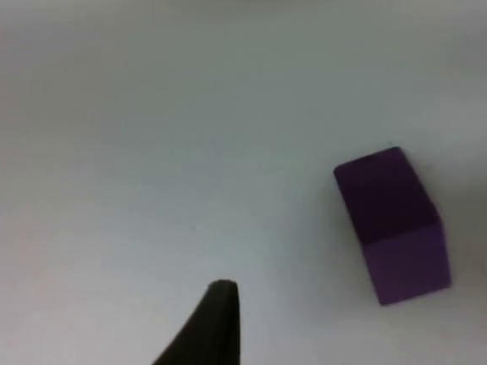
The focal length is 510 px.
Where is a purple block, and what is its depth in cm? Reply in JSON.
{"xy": [394, 216], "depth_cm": 18.5}
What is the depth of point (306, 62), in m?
0.220
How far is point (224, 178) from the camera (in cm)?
21.9
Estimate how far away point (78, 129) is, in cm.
22.7
